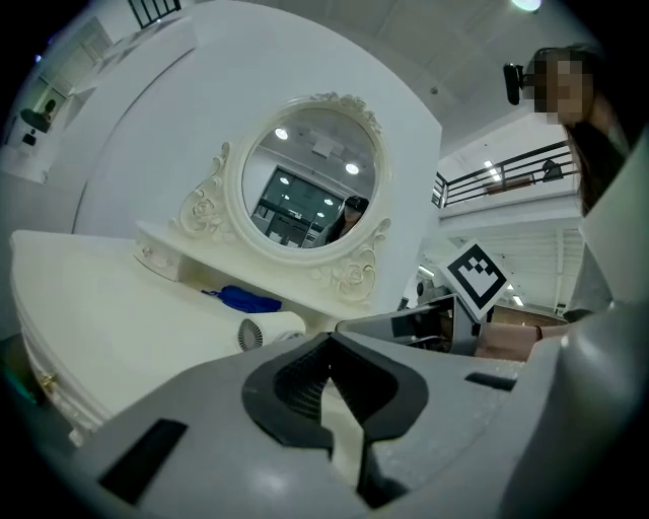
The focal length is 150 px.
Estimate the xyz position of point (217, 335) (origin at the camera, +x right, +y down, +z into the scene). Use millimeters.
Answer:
(-187, 132, 216)

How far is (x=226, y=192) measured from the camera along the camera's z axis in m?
0.381

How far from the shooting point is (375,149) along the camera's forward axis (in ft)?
1.659

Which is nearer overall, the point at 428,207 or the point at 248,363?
the point at 248,363

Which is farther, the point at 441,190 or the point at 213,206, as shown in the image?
the point at 441,190

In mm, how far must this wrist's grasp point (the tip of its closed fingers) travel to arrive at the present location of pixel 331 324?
271

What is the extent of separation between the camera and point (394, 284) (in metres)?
0.553

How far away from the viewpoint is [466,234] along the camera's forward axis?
7.125 ft

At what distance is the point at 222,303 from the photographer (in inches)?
12.64

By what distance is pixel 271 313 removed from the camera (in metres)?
0.237

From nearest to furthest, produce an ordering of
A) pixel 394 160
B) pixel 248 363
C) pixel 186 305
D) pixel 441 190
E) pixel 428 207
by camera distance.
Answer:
pixel 248 363, pixel 186 305, pixel 394 160, pixel 428 207, pixel 441 190

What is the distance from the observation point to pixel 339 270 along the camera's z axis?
47.1cm

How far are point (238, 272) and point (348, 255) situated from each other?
0.312 meters

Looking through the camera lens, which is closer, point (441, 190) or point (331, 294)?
point (331, 294)

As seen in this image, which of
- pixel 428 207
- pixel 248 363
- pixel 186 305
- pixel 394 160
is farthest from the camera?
pixel 428 207

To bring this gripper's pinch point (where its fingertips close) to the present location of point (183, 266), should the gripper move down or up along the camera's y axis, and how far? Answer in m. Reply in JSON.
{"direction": "up", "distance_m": 0.035}

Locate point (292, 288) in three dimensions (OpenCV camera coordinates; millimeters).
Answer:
(-99, 89, 443)

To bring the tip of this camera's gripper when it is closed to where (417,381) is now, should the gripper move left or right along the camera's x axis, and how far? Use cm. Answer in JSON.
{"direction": "right", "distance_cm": 2.9}

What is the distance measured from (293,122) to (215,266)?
59.5cm

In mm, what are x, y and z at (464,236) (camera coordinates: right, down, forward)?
(2607, -410, 2292)

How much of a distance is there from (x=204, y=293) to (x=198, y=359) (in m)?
0.215

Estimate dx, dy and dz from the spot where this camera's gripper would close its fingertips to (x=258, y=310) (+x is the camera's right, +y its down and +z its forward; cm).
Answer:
(-17.1, 7.3, 23.1)

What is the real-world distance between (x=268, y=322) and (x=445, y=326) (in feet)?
0.719

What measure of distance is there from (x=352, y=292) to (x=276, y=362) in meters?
0.430

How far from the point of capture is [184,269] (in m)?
0.293

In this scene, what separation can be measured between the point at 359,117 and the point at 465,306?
704mm

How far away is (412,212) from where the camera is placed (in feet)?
1.850
